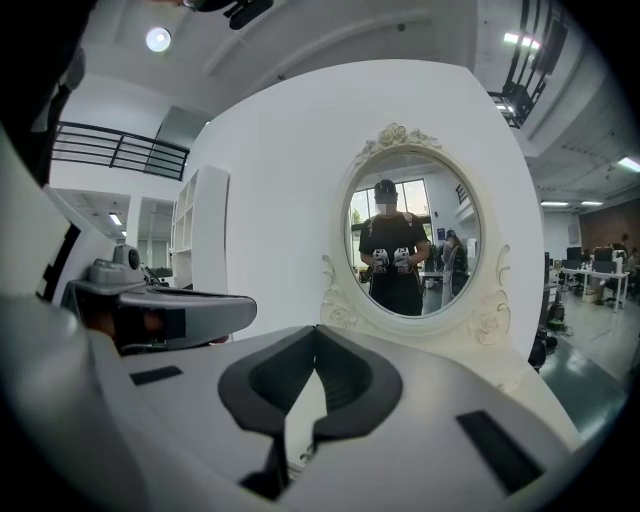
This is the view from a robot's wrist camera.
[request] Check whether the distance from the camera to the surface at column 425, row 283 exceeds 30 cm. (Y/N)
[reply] Y
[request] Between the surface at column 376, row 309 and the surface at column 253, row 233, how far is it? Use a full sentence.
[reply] The real-world distance between the surface at column 253, row 233 and the surface at column 376, row 309 is approximately 72.9 cm.
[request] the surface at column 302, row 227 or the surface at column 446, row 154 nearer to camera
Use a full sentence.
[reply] The surface at column 302, row 227 and the surface at column 446, row 154 differ in depth, and the closer of them is the surface at column 446, row 154.
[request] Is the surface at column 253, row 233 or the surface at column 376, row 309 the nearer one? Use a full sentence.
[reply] Of the surface at column 376, row 309 and the surface at column 253, row 233, the one nearer the lens is the surface at column 376, row 309.
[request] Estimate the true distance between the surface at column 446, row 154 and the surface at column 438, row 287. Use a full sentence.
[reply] In the real scene, the surface at column 446, row 154 and the surface at column 438, row 287 are separated by 41.6 cm, point to point.
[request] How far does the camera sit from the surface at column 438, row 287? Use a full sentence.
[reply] Along the camera's viewing axis, the surface at column 438, row 287 is 39.3 cm out.
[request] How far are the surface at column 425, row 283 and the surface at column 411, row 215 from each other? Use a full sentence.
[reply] The direct distance between the surface at column 425, row 283 and the surface at column 411, row 215 works out to 22.0 cm.
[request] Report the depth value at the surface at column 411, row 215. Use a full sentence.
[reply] By my estimate, the surface at column 411, row 215 is 43.3 cm from the camera.
